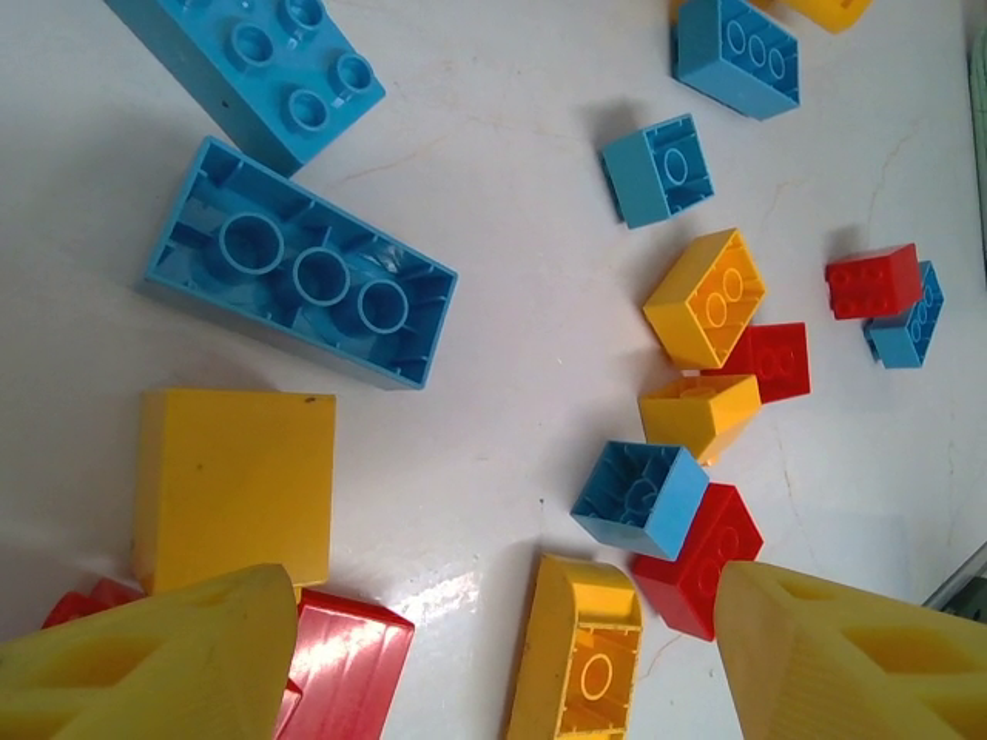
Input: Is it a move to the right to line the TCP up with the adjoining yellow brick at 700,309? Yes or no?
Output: yes
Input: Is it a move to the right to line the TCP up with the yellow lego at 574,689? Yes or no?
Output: yes
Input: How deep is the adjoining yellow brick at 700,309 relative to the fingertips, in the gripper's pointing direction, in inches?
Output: 5.6 in
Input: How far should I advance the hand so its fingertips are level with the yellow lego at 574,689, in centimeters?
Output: 5.0 cm
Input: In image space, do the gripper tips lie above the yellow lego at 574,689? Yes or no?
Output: yes
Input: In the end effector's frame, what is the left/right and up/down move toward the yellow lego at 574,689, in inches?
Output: 0.8 in to the right, 3.5 in down
